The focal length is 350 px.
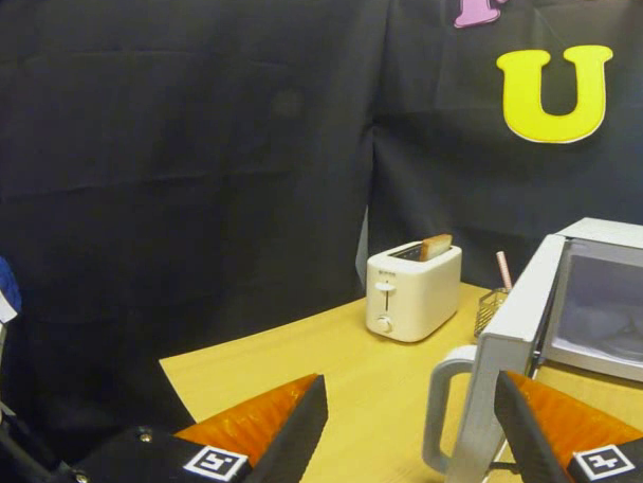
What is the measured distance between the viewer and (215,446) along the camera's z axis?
0.284 ft

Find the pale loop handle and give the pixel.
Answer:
(440, 410)

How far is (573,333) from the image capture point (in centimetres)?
39.3

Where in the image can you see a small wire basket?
(491, 309)

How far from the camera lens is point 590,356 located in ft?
1.177

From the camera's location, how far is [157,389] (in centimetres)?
84.0

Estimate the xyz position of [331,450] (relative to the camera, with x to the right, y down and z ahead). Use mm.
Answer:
(-7, 271, 330)

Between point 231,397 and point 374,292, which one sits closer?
point 231,397

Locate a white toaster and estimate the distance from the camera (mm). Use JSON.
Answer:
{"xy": [412, 288], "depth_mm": 537}

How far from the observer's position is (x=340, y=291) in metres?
1.155

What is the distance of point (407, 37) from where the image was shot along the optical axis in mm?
984

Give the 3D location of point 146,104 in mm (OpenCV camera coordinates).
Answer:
(-460, -372, 716)

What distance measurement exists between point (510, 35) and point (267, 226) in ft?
3.045

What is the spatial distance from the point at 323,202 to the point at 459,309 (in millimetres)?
560

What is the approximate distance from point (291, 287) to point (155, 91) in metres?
0.741

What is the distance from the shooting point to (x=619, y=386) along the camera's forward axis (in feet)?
1.029

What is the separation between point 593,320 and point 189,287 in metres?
0.893

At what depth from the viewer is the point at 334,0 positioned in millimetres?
890

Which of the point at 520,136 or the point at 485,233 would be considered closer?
the point at 520,136

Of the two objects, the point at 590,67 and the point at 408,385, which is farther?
the point at 590,67
